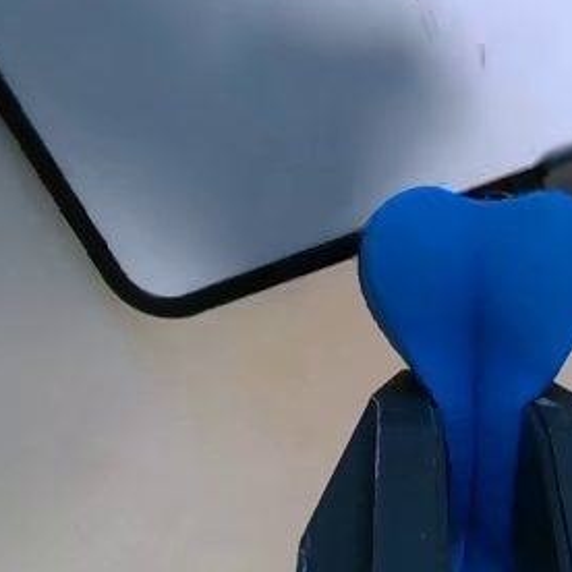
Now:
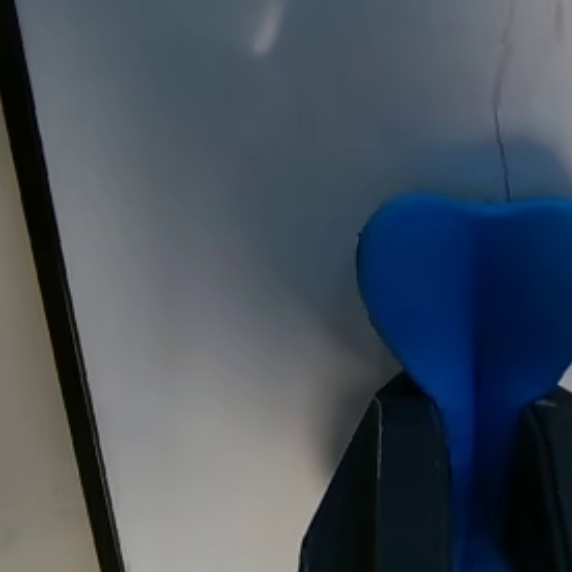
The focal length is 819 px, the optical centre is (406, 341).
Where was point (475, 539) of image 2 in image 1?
moved
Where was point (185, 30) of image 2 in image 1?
out of view
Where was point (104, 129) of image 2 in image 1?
out of view
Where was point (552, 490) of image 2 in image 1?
on the gripper
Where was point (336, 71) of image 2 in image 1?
out of view
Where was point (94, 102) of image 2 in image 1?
out of view
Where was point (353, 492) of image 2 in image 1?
on the gripper
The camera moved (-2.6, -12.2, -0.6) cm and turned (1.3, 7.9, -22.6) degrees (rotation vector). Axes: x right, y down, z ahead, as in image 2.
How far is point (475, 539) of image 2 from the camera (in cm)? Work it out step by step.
In image 1: it moved, so can't triangulate
Estimated depth ≈ 11.9 cm
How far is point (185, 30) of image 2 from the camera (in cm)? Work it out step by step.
In image 1: out of view, so can't triangulate
Estimated depth ≈ 12.0 cm
